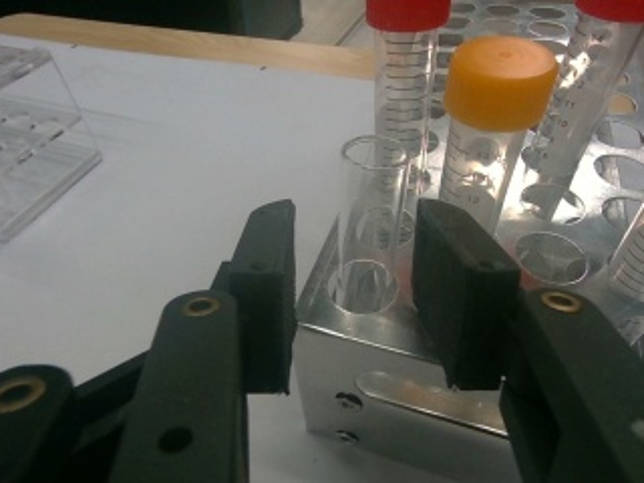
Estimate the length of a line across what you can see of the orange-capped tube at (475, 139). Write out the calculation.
True span ≈ 3.5 cm
Edges: (451, 202), (516, 40)
Span in pixels = √((516 − 451)² + (202 − 40)²) = 175 px
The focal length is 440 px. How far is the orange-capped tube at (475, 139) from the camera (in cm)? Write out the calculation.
Distance = focal length × true span ÷ span in pixels = 440 × 3.5 ÷ 175 = 8.8 cm
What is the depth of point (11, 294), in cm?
21.3
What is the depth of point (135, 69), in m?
0.376
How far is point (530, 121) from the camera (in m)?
0.086
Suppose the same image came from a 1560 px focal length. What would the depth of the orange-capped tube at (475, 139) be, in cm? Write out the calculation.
Distance = focal length × true span ÷ span in pixels = 1560 × 3.5 ÷ 175 = 31.2 cm
